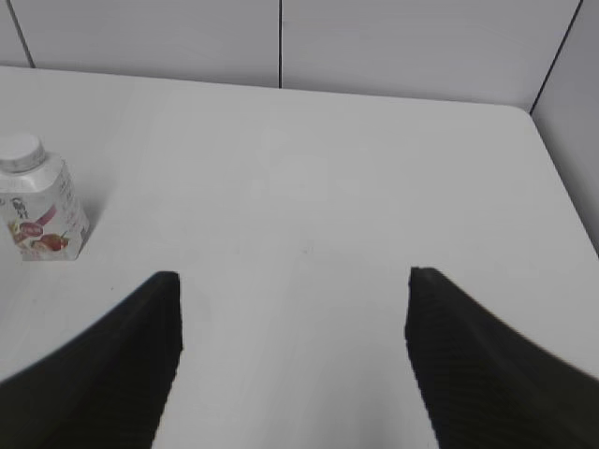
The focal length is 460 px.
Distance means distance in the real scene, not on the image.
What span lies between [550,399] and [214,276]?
424mm

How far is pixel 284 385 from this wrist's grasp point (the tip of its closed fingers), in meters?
0.299

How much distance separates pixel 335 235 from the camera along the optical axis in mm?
514

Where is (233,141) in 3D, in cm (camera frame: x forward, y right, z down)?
(62.6, -9.3, -9.0)

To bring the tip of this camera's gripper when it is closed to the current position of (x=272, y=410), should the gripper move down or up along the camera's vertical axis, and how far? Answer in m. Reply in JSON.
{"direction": "down", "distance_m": 0.140}

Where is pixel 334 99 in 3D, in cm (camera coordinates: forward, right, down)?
(71.1, 5.1, -16.7)

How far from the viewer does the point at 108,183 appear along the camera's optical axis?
557 millimetres

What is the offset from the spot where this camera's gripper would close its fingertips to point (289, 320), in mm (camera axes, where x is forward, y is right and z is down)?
(315, -10, 82)

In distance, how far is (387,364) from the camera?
0.409m

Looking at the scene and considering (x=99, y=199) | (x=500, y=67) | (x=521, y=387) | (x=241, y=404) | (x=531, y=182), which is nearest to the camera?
(x=521, y=387)

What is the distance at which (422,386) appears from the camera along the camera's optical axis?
11.2 centimetres

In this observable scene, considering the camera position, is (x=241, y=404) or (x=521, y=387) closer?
(x=521, y=387)

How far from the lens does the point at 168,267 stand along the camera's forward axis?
47.4 cm

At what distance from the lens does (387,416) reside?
377 millimetres

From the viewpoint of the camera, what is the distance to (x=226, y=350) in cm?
41.2

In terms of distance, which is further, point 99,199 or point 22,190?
point 99,199

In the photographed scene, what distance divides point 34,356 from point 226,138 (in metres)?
0.345

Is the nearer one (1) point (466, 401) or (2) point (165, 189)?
(1) point (466, 401)

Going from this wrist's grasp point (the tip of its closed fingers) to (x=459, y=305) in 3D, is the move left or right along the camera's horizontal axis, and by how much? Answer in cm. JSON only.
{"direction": "right", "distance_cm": 3.4}

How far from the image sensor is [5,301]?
0.438 metres

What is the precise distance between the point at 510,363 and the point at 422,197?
1.641ft

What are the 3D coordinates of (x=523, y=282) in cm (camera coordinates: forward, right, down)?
(47.9, 23.0, 7.7)

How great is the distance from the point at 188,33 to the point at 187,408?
541 mm

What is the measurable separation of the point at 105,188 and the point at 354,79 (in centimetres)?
40.6

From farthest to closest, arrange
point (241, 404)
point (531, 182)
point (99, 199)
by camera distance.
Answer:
point (531, 182), point (99, 199), point (241, 404)

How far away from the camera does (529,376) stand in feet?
0.239

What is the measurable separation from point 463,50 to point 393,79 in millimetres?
107
